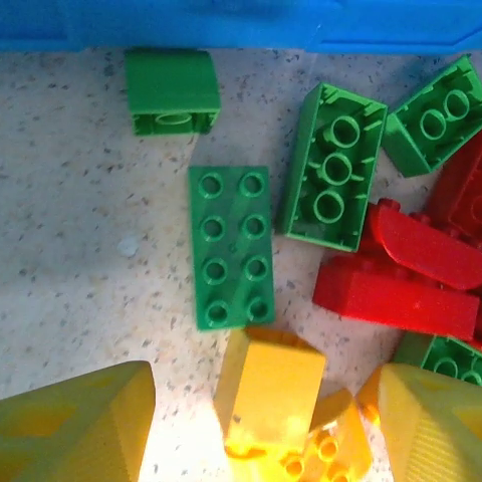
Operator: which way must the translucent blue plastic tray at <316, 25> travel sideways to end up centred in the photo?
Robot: left
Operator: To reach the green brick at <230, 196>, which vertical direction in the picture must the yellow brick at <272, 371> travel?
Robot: up
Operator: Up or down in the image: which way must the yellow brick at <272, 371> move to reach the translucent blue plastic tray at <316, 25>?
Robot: up
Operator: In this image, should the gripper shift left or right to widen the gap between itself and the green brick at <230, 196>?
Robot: right
